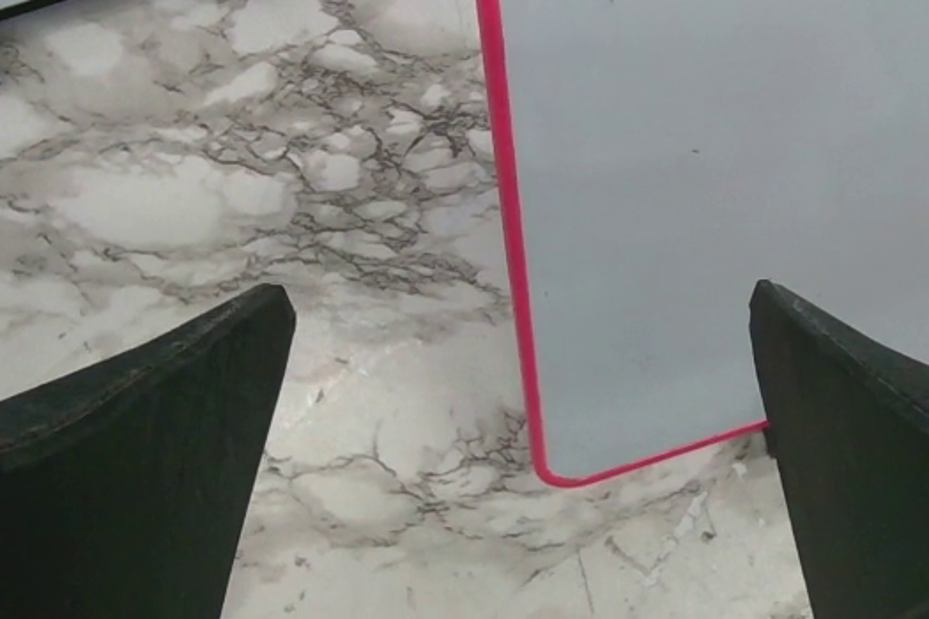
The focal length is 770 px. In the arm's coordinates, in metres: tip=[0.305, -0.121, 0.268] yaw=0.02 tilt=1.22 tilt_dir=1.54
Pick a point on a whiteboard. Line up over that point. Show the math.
Whiteboard: pixel (889, 16)
Spot straight below the gripper: (467, 412)
Gap right in the picture: about 0.128 m
Gap up in the picture: about 0.110 m
Picture right, in the arm's axes = (cos(yaw), sin(yaw)) = (cos(0.02), sin(0.02)) = (1.000, 0.020)
Picture up, in the arm's axes = (-sin(yaw), cos(yaw)) = (-0.020, 1.000)
Move = gap right * picture right + gap up * picture up = 0.128 * (1.000, 0.020) + 0.110 * (-0.020, 1.000) = (0.126, 0.113) m
New position = tip + move = (0.305, -0.121) + (0.126, 0.113) = (0.431, -0.008) m
Length of the move = sqrt(0.126^2 + 0.113^2) = 0.169 m
Lined up already (within 0.02 m)? 0.169 >= 0.02, so no
